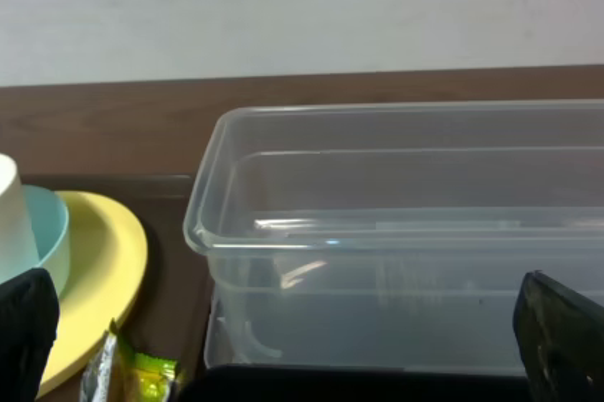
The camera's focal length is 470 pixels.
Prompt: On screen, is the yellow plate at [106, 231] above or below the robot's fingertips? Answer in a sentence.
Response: The yellow plate at [106, 231] appears above the robot's fingertips in the photo.

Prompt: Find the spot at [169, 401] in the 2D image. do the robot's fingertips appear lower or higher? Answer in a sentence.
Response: The robot's fingertips are higher in the 2D image.

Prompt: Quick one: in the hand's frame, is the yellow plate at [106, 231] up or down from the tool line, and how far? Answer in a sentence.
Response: The TCP, moving up or down in the gripper's own frame to center on the yellow plate at [106, 231], needs to go 0.134m down.

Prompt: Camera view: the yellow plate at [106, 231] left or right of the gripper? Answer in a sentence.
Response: Measured against the claw, the yellow plate at [106, 231] lies left.

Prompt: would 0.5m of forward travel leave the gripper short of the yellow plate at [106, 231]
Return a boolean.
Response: False

